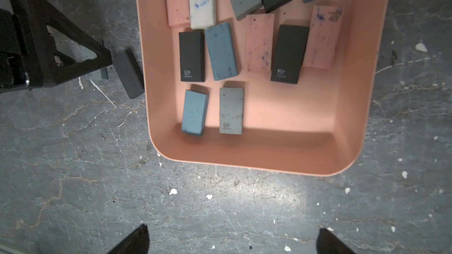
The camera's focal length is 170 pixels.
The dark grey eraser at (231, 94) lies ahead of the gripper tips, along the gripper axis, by 4 in.
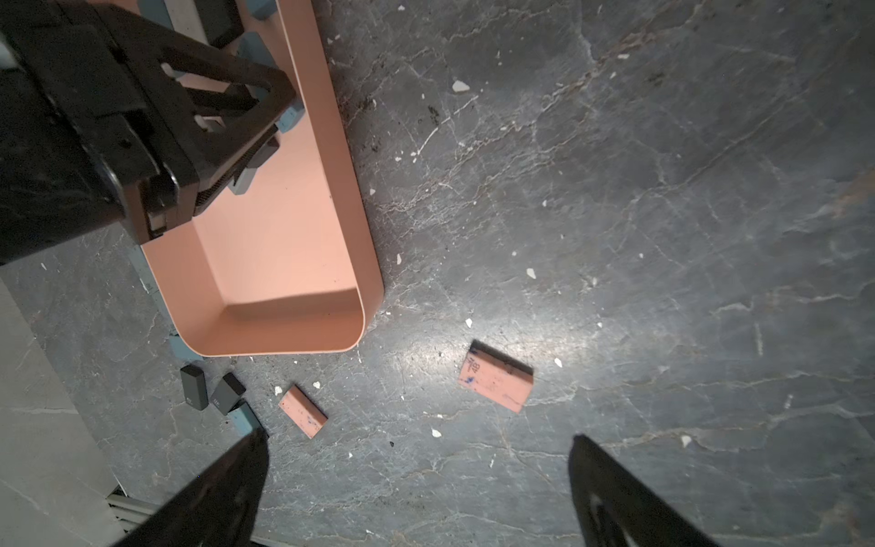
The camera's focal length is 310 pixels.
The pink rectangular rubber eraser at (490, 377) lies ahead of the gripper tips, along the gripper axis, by 4 in.
